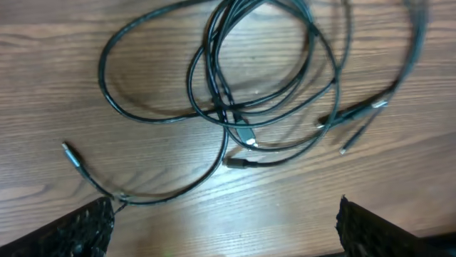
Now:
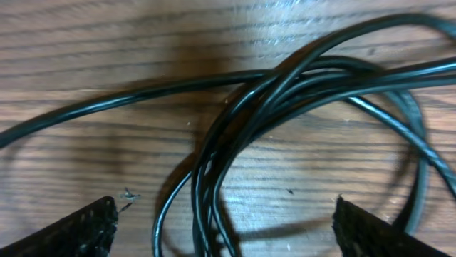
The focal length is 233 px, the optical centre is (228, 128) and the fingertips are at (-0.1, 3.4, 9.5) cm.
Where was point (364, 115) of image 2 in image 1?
[281, 11]
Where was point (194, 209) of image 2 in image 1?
[207, 69]
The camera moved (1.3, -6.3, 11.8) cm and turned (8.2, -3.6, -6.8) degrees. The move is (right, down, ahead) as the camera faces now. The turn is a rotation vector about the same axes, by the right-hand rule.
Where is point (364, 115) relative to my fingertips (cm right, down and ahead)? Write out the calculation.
Match in image 1: (281, 11)
Lens distortion: small
With the camera's turn undone = (281, 11) rotated by (-8.2, 3.6, 6.8) degrees = (304, 56)
Parallax in x = 304 - 364 = -60 px
Pixels from centre = 304 - 228 = 76 px
Depth = (focal length * move right - pixels from centre * move ahead) / parallax = (233 * 1.3 - 76 * 11.8) / (-60) = (302.9 - 896.8) / (-60) = -593.9 / (-60) = 9.9 cm
Right of the camera = (x - centre x) * depth / focal length = (364 - 228) * 9.9 / 233 = 5.8 cm
Down from the camera = (y - centre y) * depth / focal length = (115 - 128) * 9.9 / 233 = -0.6 cm
From the fingertips = (right, down, depth) - fingertips = (5.8, -0.6, 9.9) - (-0.1, 3.4, 9.5) = (5.9, -4.0, 0.4) cm
Would closing now pinch that exact spot? no
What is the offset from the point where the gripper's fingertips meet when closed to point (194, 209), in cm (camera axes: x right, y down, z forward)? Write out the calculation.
Match in image 1: (207, 69)
Lens distortion: small
With the camera's turn undone = (207, 69) rotated by (-8.2, 3.6, 6.8) degrees = (227, 102)
Parallax in y = 102 - 209 = -107 px
Pixels from centre = 102 - 128 = -26 px
Depth = (focal length * move down - pixels from centre * move ahead) / parallax = (233 * (-6.3) - (-26) * 11.8) / (-107) = (-1467.9 - (-306.8)) / (-107) = -1161.1 / (-107) = 10.9 cm
Right of the camera = (x - centre x) * depth / focal length = (194 - 228) * 10.9 / 233 = -1.6 cm
Down from the camera = (y - centre y) * depth / focal length = (209 - 128) * 10.9 / 233 = 3.8 cm
From the fingertips = (right, down, depth) - fingertips = (-1.6, 3.8, 10.9) - (-0.1, 3.4, 9.5) = (-1.5, 0.4, 1.4) cm
Would closing now pinch that exact spot? maybe
